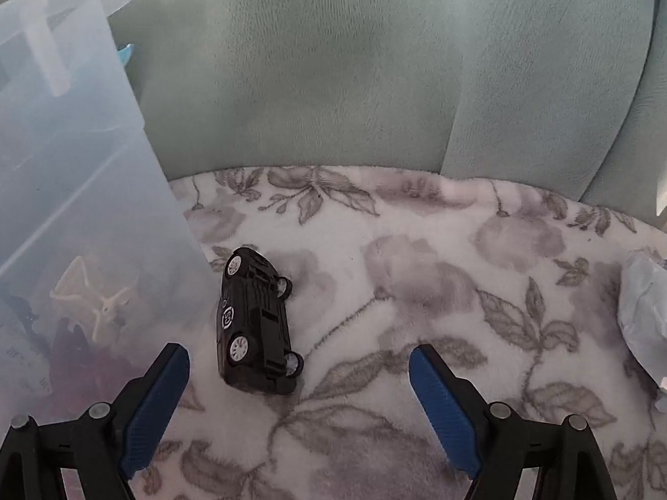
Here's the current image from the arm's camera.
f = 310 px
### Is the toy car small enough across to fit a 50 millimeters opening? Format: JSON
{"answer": true}

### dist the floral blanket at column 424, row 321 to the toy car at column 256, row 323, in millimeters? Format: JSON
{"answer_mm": 76}

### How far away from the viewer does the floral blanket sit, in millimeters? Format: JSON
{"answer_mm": 131}

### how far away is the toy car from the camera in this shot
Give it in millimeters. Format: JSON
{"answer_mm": 132}

